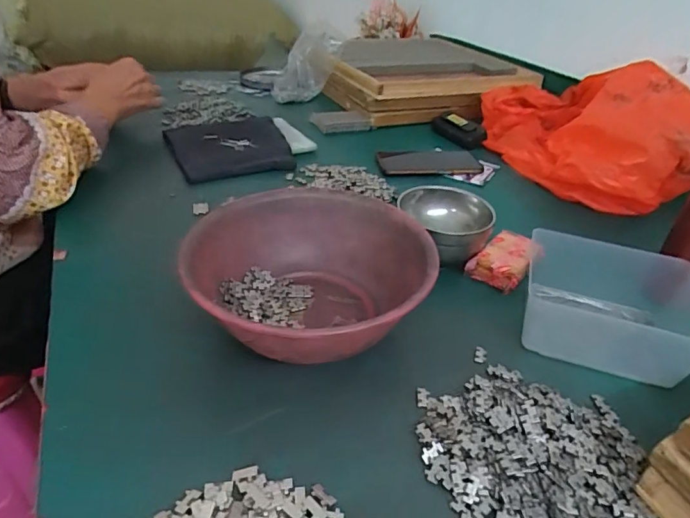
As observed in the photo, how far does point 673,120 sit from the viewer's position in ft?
2.046

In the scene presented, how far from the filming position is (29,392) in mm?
722

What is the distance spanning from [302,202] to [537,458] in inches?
12.52

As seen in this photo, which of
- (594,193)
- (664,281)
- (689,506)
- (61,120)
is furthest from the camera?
(594,193)

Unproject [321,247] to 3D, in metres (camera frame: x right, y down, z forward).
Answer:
(-0.024, -0.013, 0.510)

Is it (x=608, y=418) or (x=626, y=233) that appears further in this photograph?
(x=626, y=233)

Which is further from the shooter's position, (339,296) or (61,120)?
(61,120)

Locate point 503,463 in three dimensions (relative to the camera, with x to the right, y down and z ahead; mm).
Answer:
(110, 142, 327)

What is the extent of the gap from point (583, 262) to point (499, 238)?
92 mm

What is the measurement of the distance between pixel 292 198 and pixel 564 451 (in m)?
0.334

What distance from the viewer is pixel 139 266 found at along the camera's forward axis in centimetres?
54.1

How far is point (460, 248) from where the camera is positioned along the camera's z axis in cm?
50.3

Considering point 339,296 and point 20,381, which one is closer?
point 339,296

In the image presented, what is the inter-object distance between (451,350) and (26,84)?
88.1 cm

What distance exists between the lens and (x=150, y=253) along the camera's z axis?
56.6 cm

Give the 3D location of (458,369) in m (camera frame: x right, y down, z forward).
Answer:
(0.099, 0.096, 0.412)

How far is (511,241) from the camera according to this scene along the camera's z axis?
541 millimetres

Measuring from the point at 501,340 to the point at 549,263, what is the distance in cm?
13.5

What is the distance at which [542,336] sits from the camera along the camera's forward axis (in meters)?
0.430

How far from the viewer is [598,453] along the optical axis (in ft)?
1.123

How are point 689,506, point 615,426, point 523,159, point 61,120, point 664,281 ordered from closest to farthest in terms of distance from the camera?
point 689,506 < point 615,426 < point 664,281 < point 61,120 < point 523,159

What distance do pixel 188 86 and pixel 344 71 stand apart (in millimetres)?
399

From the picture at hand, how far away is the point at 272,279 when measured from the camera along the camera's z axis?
0.494 meters
